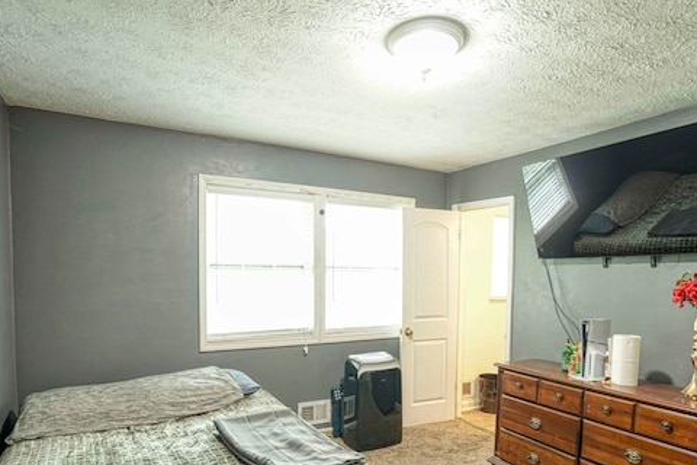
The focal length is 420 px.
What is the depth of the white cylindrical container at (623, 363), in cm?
250.4
